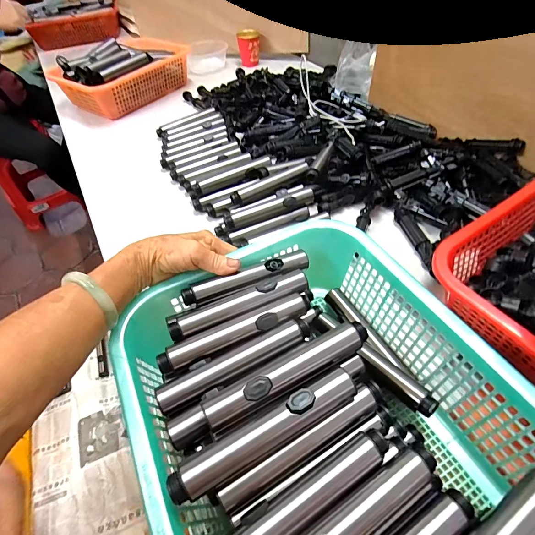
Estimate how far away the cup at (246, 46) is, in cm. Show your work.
Opposite edges: (248, 29), (248, 67)
Actual span ≈ 11.8 cm
Span in pixels = 67 − 29 = 38 px
Focal length ≈ 330 px
Distance from the camera = focal length × actual span ÷ span in pixels = 330 × 11.8 ÷ 38 = 102.5 cm
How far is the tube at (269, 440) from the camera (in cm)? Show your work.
Opposite edges: (169, 494), (351, 379)
Actual span ≈ 16.1 cm
Span in pixels = √((351 − 169)² + (494 − 379)²) = 215 px
Distance from the camera = focal length × actual span ÷ span in pixels = 330 × 16.1 ÷ 215 = 24.7 cm
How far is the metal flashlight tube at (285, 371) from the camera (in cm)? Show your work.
Opposite edges: (207, 419), (365, 328)
Actual span ≈ 15.0 cm
Span in pixels = √((365 − 207)² + (419 − 328)²) = 182 px
Distance from the camera = focal length × actual span ÷ span in pixels = 330 × 15.0 ÷ 182 = 27.2 cm
